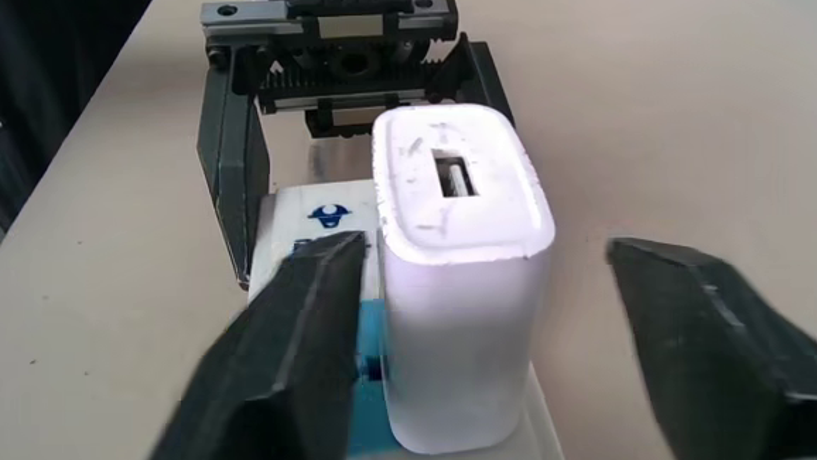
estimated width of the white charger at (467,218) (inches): 1.0
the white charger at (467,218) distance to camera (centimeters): 9.1
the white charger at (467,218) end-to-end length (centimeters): 6.8
